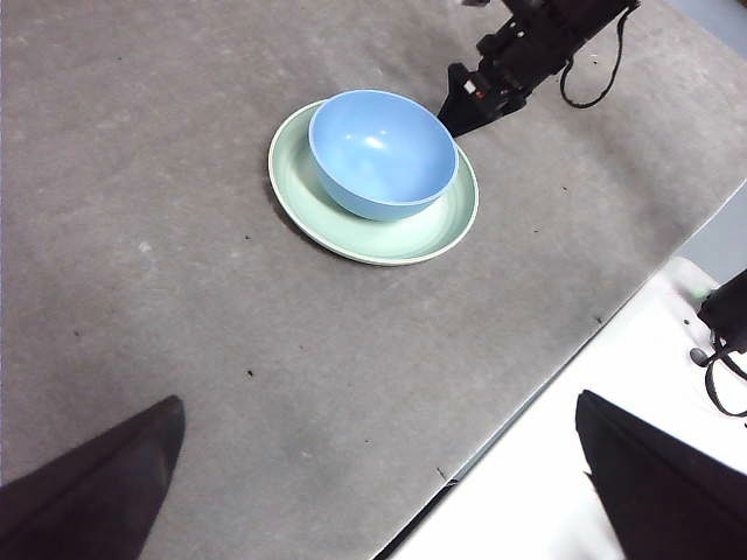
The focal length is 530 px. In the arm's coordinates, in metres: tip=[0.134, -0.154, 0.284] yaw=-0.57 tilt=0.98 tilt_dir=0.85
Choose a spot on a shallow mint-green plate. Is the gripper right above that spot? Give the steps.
Shallow mint-green plate: at (418, 238)
Spot straight below the gripper: below the image
Gap right in the image ~ 0.088 m
Gap up in the image ~ 0.265 m
Image right, in the arm's axes = (cos(yaw), sin(yaw)) = (cos(-0.57), sin(-0.57)) = (0.842, -0.540)
Image up, in the arm's axes = (-sin(yaw), cos(yaw)) = (0.540, 0.842)
Move = gap right * image right + gap up * image up = 0.088 * (0.842, -0.540) + 0.265 * (0.540, 0.842) = (0.217, 0.176) m
New position = tip + move = (0.134, -0.154) + (0.217, 0.176) = (0.351, 0.022) m
Distance to move = sqrt(0.217**2 + 0.176**2) = 0.279 m
Lined up (within 0.02 m)? 0.279 >= 0.02, so no
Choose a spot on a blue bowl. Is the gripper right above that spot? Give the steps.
Blue bowl: at (385, 154)
Spot straight below the gripper: below the image
Gap right in the image ~ 0.055 m
Gap up in the image ~ 0.361 m
Image right, in the arm's axes = (cos(yaw), sin(yaw)) = (cos(-0.57), sin(-0.57)) = (0.842, -0.540)
Image up, in the arm's axes = (-sin(yaw), cos(yaw)) = (0.540, 0.842)
Move = gap right * image right + gap up * image up = 0.055 * (0.842, -0.540) + 0.361 * (0.540, 0.842) = (0.241, 0.274) m
New position = tip + move = (0.134, -0.154) + (0.241, 0.274) = (0.375, 0.120) m
Distance to move = sqrt(0.241**2 + 0.274**2) = 0.365 m
Lined up (within 0.02 m)? 0.365 >= 0.02, so no
